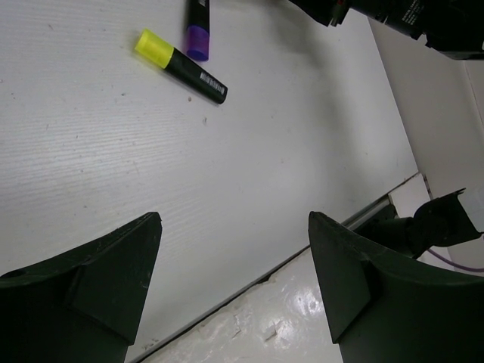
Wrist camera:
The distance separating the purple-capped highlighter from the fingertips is 0.275 m.
